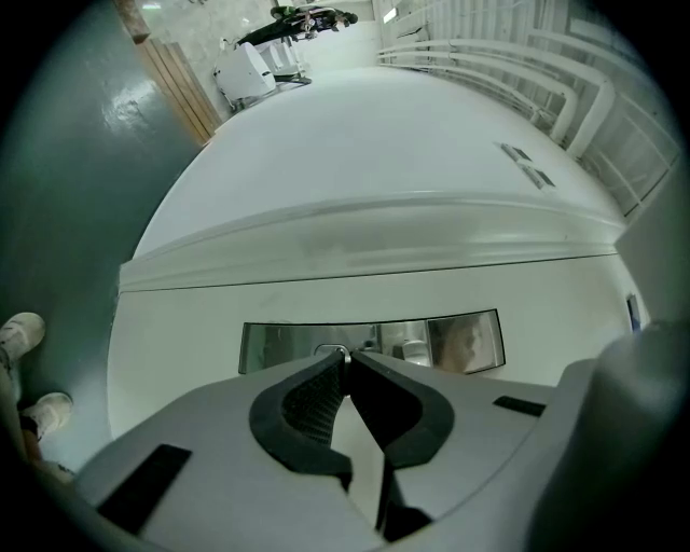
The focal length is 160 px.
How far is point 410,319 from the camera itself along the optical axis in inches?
6.59

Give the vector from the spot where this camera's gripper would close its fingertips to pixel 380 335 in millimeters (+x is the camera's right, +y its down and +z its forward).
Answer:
(29, 12, 52)

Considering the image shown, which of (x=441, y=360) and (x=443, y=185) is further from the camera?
(x=443, y=185)

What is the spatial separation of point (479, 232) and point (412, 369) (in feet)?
0.707

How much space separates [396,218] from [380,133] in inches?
13.33

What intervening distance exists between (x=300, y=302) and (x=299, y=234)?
0.305ft

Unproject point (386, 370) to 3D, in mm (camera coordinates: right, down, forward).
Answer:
(21, 49, 75)

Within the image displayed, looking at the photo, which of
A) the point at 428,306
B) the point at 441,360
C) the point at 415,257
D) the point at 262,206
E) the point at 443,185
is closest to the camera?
the point at 441,360

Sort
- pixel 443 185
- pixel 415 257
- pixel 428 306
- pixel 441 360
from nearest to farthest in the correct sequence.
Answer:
1. pixel 441 360
2. pixel 428 306
3. pixel 415 257
4. pixel 443 185

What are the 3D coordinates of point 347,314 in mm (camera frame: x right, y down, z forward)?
(4, 46, 182)

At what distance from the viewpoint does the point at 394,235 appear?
200mm

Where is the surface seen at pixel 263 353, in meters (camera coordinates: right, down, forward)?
(-0.099, 0.098, 0.177)

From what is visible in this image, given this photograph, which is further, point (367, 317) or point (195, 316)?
point (195, 316)

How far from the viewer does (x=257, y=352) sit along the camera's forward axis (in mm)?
179

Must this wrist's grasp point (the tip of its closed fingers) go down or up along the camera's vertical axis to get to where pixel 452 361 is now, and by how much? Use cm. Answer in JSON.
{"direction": "down", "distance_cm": 3.9}

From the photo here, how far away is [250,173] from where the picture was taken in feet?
1.155

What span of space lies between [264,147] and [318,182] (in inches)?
14.40

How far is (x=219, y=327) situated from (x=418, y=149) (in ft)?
1.685

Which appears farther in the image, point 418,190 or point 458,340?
point 418,190

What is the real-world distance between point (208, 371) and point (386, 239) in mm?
320

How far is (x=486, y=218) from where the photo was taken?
0.183m

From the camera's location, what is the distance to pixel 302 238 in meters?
0.217

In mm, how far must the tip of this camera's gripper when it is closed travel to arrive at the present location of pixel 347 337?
60

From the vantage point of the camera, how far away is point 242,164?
39.9 cm

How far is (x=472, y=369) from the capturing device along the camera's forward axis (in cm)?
13.2

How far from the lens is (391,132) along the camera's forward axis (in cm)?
34.7

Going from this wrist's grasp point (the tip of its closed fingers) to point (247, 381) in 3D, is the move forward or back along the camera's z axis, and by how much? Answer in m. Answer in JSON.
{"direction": "back", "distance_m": 0.047}
